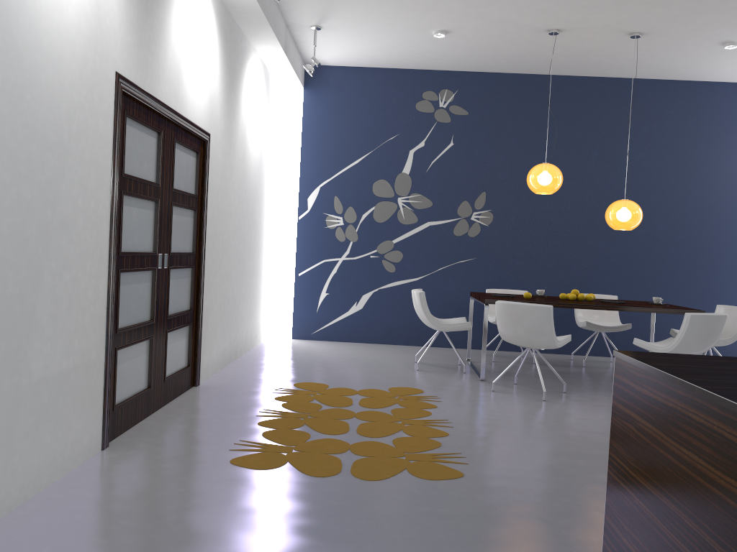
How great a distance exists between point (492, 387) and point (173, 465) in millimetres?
3104

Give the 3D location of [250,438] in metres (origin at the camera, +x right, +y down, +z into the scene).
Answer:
(-0.71, 0.98, 3.85)

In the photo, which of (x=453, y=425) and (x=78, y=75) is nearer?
(x=78, y=75)

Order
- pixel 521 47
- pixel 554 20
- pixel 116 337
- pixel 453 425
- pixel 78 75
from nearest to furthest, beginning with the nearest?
pixel 78 75 → pixel 116 337 → pixel 453 425 → pixel 554 20 → pixel 521 47

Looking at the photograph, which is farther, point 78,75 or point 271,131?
point 271,131

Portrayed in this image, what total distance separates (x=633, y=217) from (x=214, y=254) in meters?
4.06

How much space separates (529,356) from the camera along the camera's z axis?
7805 mm

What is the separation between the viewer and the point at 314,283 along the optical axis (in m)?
8.17

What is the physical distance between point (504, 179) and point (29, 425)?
6.43 metres

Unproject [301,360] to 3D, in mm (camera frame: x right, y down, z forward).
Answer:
(-696, 883, 6668)

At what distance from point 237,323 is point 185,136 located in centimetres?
237

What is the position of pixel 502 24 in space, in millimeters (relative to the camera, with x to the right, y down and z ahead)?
(1334, -2507, 6342)

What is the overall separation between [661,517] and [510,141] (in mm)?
6681

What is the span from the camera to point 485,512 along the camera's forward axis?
292 centimetres

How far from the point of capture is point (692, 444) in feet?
5.53

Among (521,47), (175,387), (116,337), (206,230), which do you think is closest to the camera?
(116,337)

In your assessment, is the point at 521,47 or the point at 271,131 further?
the point at 271,131

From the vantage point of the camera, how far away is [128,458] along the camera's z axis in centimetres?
338

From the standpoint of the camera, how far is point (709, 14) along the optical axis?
5.83m

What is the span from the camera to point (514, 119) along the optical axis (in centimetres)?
800

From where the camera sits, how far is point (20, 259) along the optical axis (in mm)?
2639

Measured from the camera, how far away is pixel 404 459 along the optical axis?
3600 millimetres

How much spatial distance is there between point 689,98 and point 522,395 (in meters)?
4.83
